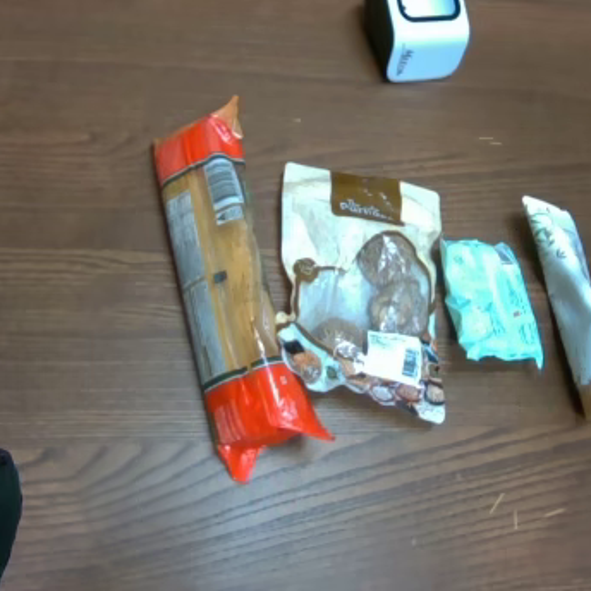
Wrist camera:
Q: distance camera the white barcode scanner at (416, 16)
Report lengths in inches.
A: roughly 22.1 inches
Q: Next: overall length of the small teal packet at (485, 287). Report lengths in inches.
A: roughly 4.5 inches
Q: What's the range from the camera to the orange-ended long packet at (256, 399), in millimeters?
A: roughly 389 millimeters
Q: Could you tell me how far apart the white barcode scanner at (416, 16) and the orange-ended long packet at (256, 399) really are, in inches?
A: roughly 16.4 inches
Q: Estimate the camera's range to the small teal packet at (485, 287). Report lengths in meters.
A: roughly 0.492 meters
